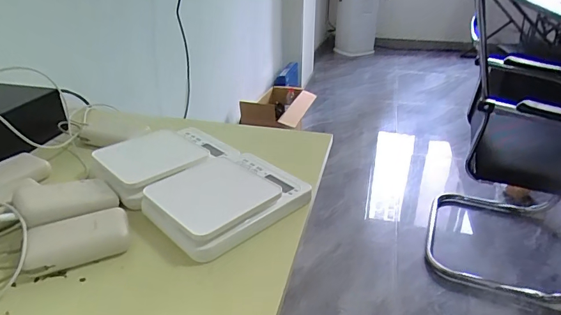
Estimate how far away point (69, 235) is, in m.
0.41
